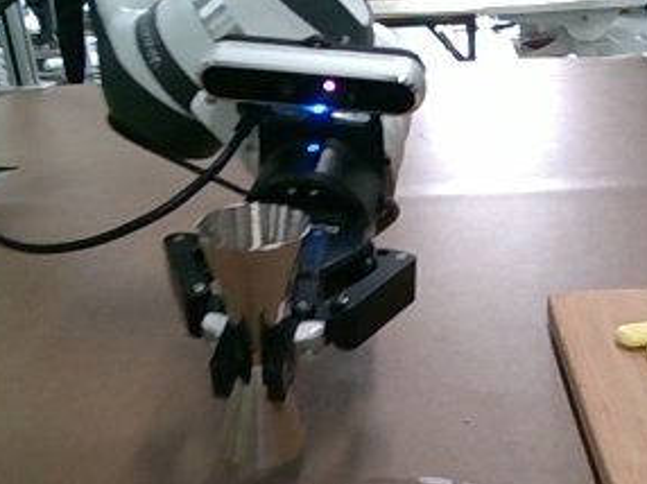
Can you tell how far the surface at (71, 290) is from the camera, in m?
About 0.735 m
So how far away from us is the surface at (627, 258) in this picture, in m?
About 0.671 m
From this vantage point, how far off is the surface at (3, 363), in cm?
About 62.2 cm
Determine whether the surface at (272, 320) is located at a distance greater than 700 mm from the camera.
No
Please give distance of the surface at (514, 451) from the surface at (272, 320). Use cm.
About 15.8 cm
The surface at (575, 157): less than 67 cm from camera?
No
